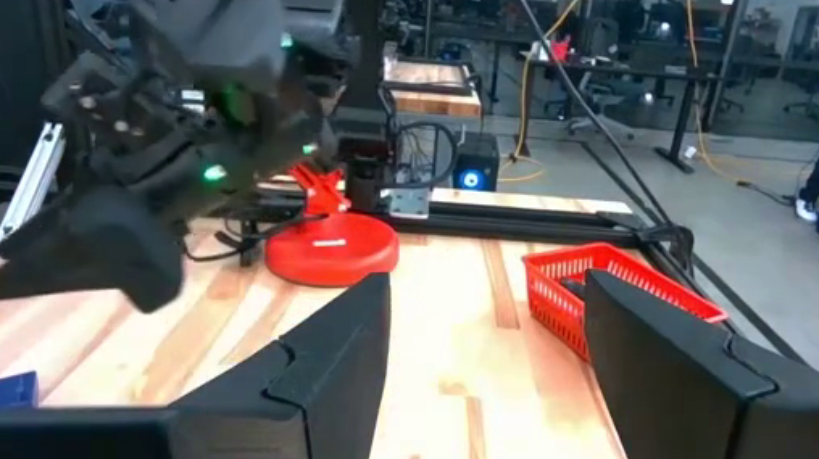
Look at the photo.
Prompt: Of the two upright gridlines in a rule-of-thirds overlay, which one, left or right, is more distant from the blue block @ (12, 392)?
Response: right

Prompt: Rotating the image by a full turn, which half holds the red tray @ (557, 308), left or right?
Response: right

